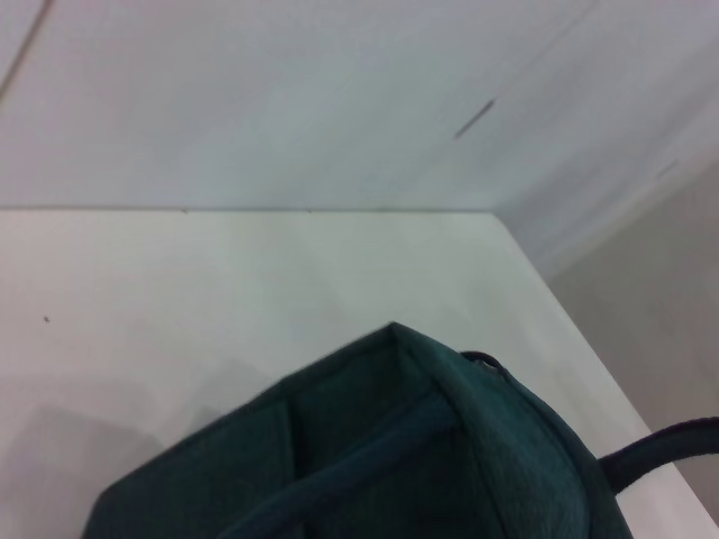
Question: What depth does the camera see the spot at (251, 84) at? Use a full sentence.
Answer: In this image, the depth of the spot at (251, 84) is roughly 373 millimetres.

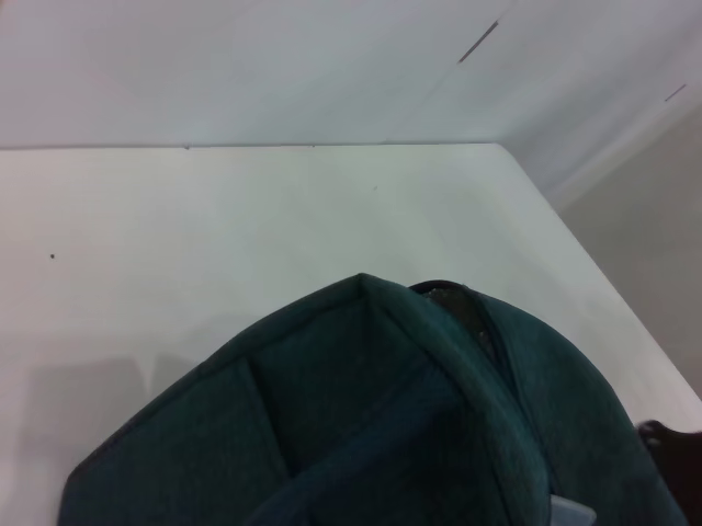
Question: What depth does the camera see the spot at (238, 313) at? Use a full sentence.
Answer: In this image, the depth of the spot at (238, 313) is roughly 389 millimetres.

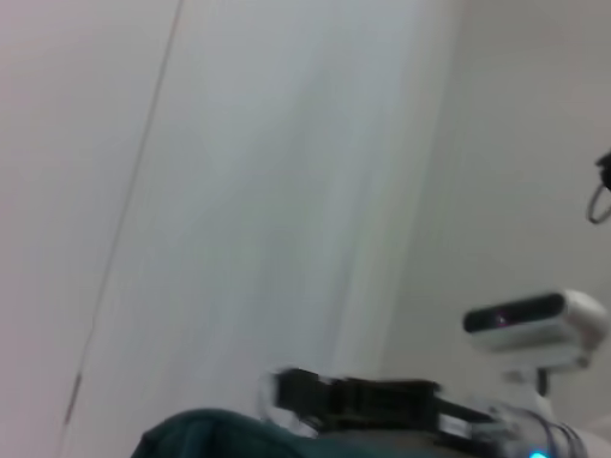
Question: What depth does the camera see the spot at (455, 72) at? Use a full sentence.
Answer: In this image, the depth of the spot at (455, 72) is roughly 1587 millimetres.

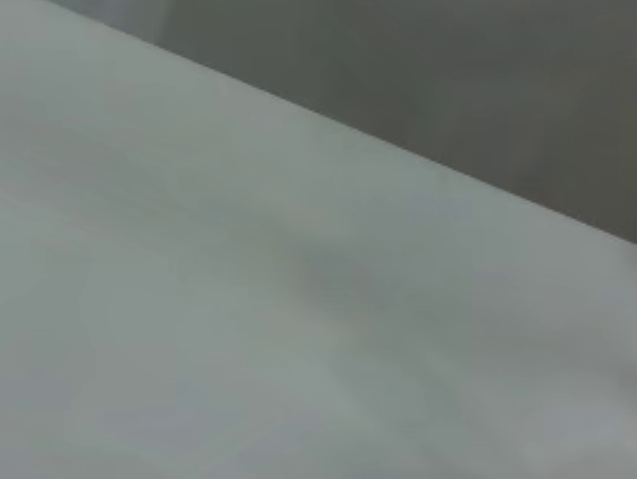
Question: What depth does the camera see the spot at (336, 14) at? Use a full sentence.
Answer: In this image, the depth of the spot at (336, 14) is roughly 1361 millimetres.

